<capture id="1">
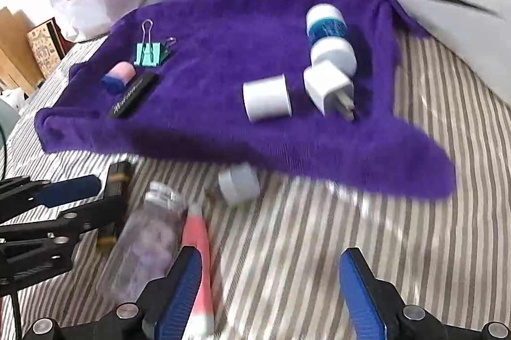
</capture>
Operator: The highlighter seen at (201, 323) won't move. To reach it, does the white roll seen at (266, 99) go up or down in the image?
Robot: down
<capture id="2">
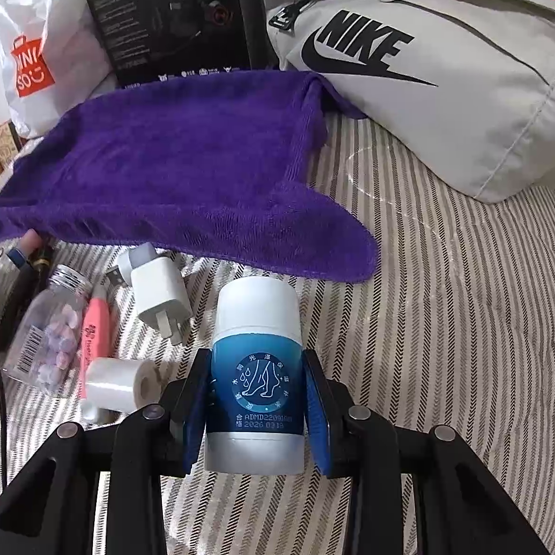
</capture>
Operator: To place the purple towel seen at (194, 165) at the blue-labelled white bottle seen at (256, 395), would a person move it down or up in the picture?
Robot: down
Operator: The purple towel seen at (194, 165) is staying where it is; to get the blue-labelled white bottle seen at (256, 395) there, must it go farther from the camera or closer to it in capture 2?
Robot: farther
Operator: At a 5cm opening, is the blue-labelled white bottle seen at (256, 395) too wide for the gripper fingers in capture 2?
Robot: no
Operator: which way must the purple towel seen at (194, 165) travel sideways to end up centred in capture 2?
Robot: right
